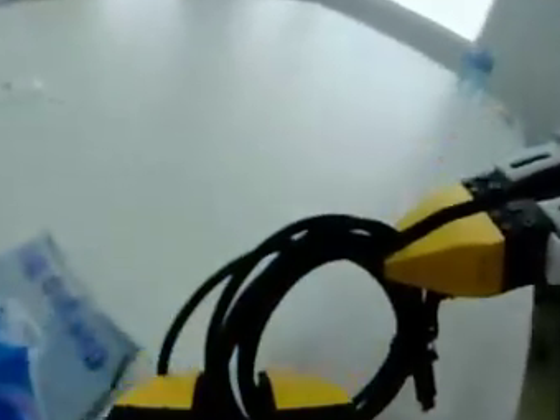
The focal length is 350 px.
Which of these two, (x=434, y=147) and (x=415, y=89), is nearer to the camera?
(x=434, y=147)

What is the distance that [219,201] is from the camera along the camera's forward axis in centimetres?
27.2

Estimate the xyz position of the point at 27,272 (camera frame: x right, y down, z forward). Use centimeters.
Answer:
(-14.0, 3.5, 15.7)

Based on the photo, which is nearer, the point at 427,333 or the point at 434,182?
the point at 427,333

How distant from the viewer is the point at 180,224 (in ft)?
0.790

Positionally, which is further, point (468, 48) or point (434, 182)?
point (468, 48)

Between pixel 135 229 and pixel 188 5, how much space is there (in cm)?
81.6

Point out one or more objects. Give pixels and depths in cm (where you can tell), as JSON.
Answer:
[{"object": "coiled black cable", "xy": [307, 313]}, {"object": "desk", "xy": [117, 117], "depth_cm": 31.6}]

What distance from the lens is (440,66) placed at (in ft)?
4.594

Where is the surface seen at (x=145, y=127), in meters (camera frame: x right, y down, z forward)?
(-0.128, -0.082, 0.316)

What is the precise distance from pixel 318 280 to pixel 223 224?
80 mm

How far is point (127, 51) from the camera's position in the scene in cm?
45.2

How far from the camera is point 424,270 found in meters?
0.122

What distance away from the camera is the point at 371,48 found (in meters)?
1.018

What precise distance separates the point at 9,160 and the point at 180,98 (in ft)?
0.687

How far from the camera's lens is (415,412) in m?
0.187

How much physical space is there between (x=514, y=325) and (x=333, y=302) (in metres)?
0.214

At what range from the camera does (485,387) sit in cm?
21.6
